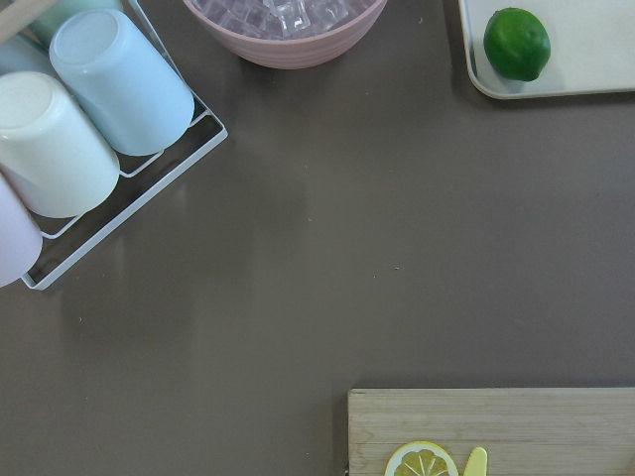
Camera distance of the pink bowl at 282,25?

39.3 cm.

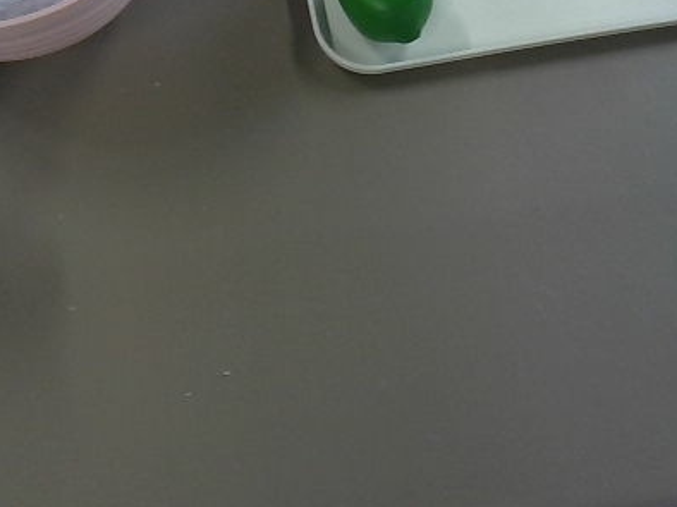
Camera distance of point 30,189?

44.1 cm.

